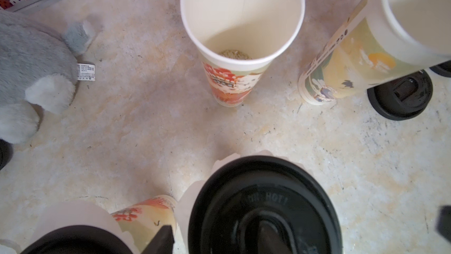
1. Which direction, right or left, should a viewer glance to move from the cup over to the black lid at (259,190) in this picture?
left
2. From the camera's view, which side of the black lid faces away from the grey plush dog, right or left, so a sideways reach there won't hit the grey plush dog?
right
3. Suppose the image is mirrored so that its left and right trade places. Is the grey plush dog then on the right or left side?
right
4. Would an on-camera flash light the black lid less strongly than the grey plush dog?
no
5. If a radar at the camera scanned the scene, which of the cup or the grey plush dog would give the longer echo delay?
the grey plush dog
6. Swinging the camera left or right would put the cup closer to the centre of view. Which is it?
right
